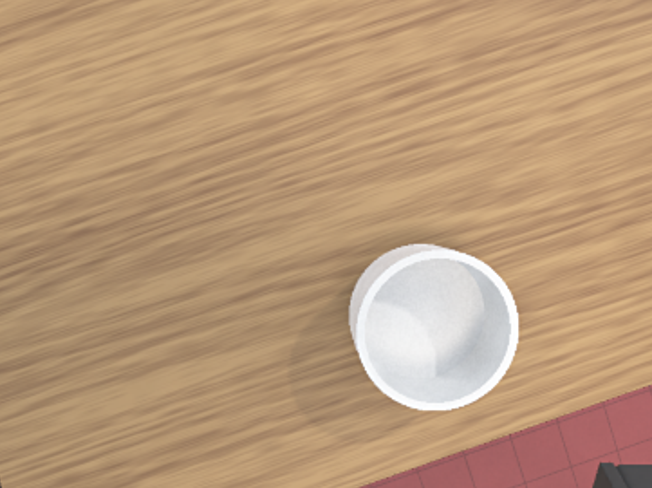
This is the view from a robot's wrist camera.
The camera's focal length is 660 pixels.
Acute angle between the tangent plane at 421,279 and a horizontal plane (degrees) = 0
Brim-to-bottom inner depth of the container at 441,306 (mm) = 20
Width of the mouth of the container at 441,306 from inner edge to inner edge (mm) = 38
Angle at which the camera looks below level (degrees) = 83
